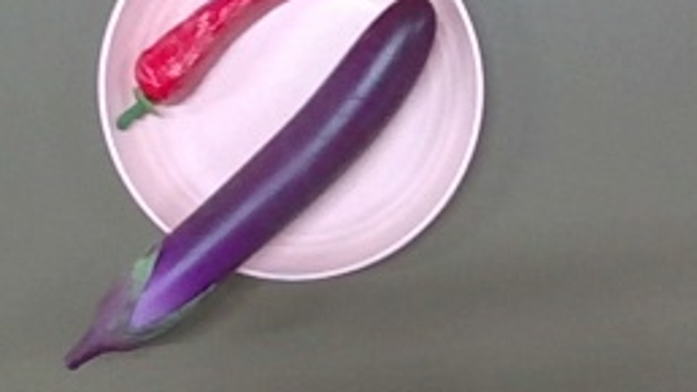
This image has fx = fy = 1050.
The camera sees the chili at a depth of 53.8 centimeters.
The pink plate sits 56.1 centimeters from the camera.
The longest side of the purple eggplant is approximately 23.3 centimeters.
